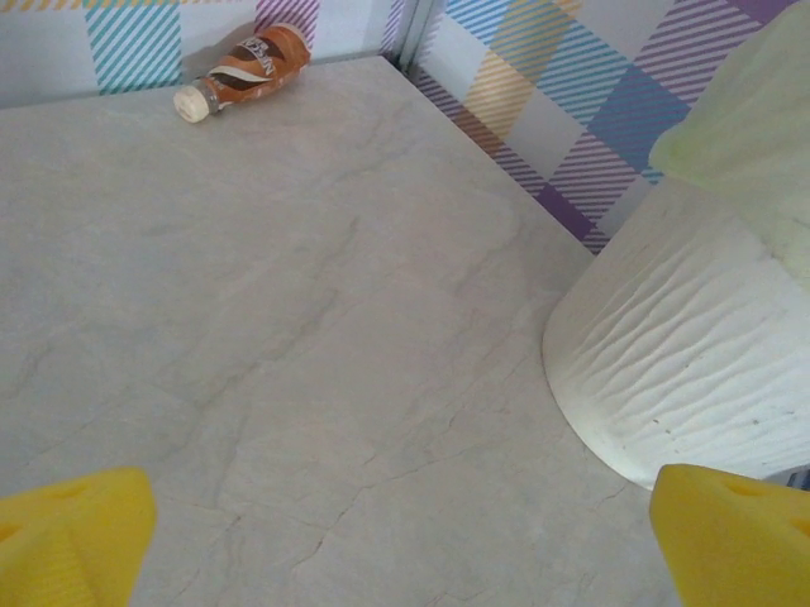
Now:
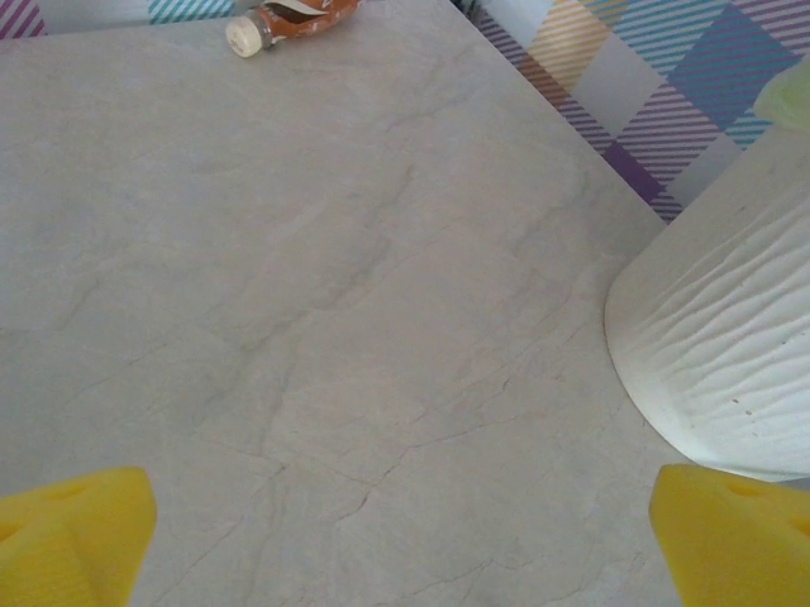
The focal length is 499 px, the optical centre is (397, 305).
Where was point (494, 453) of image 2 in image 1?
[443, 488]
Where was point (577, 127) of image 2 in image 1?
[512, 172]
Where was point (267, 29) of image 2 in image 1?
[214, 97]
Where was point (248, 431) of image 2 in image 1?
[203, 485]
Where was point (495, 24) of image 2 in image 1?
[432, 80]
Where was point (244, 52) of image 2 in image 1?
[192, 118]
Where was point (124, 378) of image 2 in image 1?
[77, 441]
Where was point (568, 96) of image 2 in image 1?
[503, 144]
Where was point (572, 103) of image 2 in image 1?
[506, 150]
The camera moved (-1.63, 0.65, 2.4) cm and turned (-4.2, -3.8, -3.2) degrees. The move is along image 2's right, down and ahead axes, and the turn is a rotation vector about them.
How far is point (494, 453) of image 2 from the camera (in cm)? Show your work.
Same point in image 1: (443, 488)
Lens distortion: small
Without the rotation = (443, 488) rotated by (4.2, 3.8, 3.2) degrees = (466, 452)
Disparity in x = 466 - 494 = -28 px
Pixels from centre = 466 - 397 = 69 px
Depth = (focal length * move right - pixels from centre * move ahead) / disparity = (499 * (-1.63) - 69 * 2.4) / (-28) = (-813.37 - 165.6) / (-28) = -978.97 / (-28) = 35.0 cm
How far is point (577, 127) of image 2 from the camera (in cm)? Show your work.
Same point in image 1: (512, 172)
Lens distortion: small
Without the rotation = (512, 172) rotated by (4.2, 3.8, 3.2) degrees = (559, 137)
Disparity in x = 559 - 577 = -18 px
Pixels from centre = 559 - 397 = 162 px
Depth = (focal length * move right - pixels from centre * move ahead) / disparity = (499 * (-1.63) - 162 * 2.4) / (-18) = (-813.37 - 388.8) / (-18) = -1202.17 / (-18) = 66.8 cm
